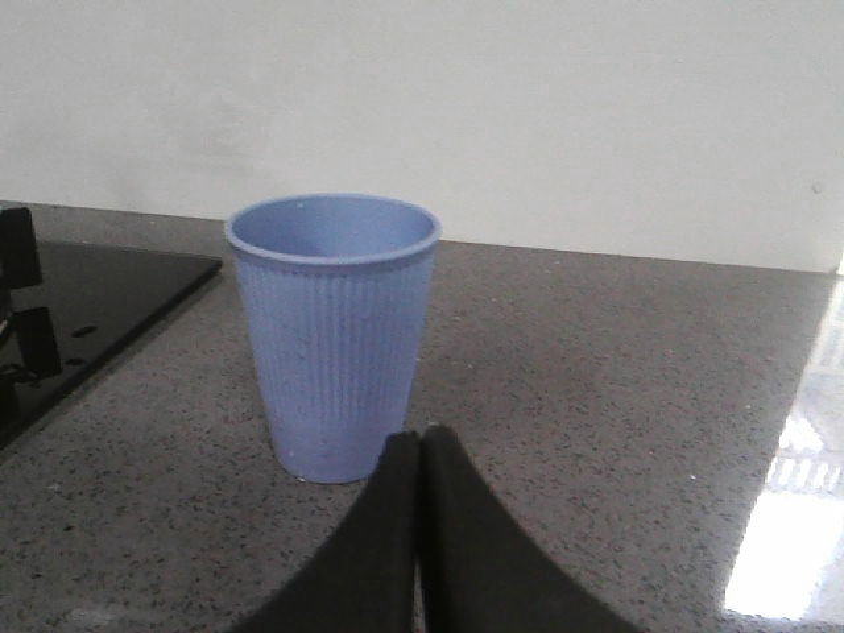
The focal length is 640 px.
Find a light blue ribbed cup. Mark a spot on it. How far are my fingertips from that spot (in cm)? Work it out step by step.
Where the fingertips would meet: at (430, 478), depth ≈ 11.7 cm
Light blue ribbed cup: at (335, 267), depth ≈ 21.4 cm
Forward = object depth - fingertip depth = 21.4 - 11.7 = 9.7 cm
Right of the fingertips ≈ -3.1 cm
Down from the fingertips ≈ -4.4 cm
Total distance = √(forward² + right² + down²) = √(9.7² + (-3.1)² + (-4.4)²) = 11.1 cm
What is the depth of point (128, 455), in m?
0.284
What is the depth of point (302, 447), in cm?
26.2
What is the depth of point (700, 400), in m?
0.345
